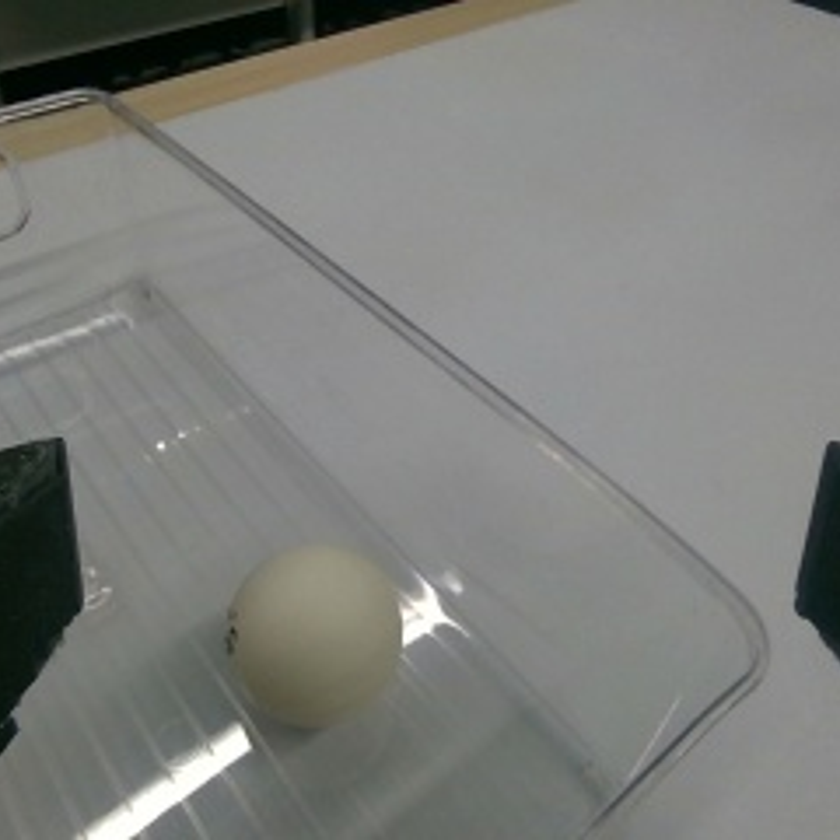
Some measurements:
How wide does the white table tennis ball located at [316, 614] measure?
1.5 inches

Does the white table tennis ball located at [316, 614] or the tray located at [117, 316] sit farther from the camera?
the tray

